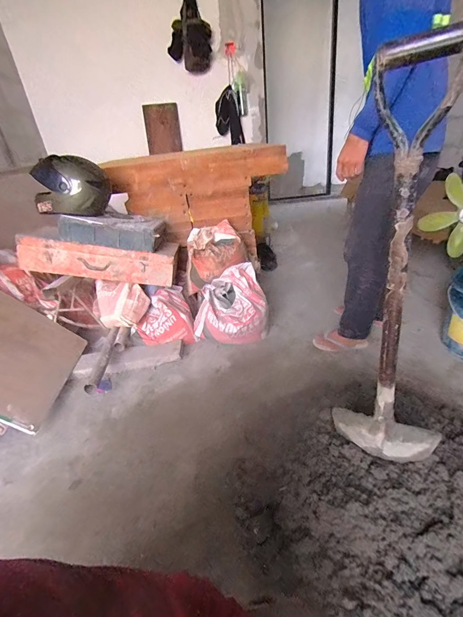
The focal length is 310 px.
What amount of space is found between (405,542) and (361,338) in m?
0.777

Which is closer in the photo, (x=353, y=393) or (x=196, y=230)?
(x=353, y=393)

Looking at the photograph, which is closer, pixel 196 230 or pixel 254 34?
pixel 196 230

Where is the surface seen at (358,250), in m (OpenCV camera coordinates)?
(0.485, -0.220, 1.171)

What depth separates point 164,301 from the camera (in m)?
1.478

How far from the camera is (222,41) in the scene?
218.9 centimetres

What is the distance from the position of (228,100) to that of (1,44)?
1.490m

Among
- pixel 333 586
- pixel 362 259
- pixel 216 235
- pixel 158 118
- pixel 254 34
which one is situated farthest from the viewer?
pixel 158 118

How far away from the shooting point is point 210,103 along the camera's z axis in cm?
242.9

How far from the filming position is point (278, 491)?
808mm

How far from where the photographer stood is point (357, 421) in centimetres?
74.7

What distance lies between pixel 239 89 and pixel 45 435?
102.06 inches

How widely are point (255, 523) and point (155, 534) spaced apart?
0.269 m

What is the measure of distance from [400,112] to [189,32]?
201.4cm

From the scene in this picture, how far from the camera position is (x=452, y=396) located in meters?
1.045

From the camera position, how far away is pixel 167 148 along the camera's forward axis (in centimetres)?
261.1

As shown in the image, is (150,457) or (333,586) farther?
(150,457)

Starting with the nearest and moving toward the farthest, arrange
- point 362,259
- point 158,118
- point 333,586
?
point 333,586, point 362,259, point 158,118

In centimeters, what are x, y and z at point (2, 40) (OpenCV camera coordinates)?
(-141.9, -166.0, 189.4)

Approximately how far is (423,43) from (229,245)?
1.090 meters

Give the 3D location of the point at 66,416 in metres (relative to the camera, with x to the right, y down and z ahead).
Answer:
(-0.623, 0.406, 1.156)

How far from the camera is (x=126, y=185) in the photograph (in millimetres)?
1527

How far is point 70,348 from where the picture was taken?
139.5cm
